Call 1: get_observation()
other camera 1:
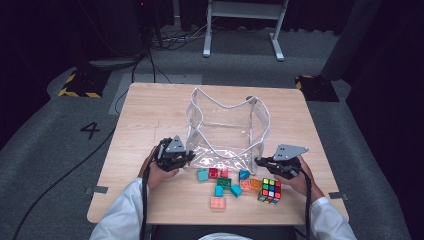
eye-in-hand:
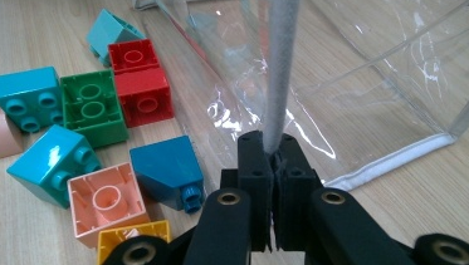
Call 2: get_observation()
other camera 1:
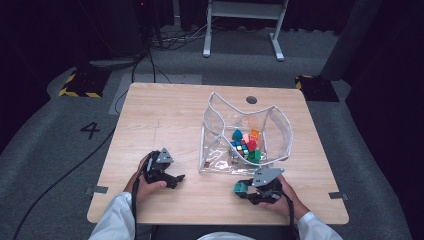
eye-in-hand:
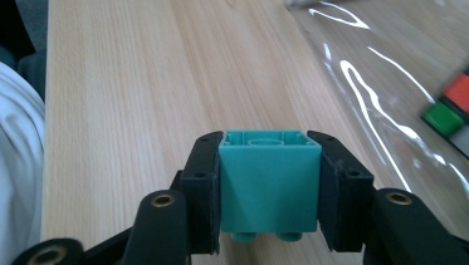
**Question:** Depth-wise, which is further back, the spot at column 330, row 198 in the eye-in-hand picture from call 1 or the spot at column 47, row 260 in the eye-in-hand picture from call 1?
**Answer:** spot at column 47, row 260 in the eye-in-hand picture from call 1

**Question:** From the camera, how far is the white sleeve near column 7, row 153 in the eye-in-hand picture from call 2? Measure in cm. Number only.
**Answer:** 17.3

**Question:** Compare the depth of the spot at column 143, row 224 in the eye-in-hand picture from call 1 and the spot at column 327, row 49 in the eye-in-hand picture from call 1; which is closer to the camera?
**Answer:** spot at column 143, row 224 in the eye-in-hand picture from call 1

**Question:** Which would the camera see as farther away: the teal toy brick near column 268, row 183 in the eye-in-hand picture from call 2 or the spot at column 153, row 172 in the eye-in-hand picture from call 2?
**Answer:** spot at column 153, row 172 in the eye-in-hand picture from call 2

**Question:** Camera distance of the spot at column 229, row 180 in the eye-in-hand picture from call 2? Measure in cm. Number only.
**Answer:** 8.0

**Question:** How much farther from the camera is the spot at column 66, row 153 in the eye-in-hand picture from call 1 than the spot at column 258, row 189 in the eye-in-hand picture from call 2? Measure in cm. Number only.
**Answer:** 6.1

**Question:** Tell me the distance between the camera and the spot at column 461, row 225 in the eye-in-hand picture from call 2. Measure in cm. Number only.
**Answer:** 12.2

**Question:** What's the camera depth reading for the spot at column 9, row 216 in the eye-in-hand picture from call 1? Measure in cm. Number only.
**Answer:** 15.1

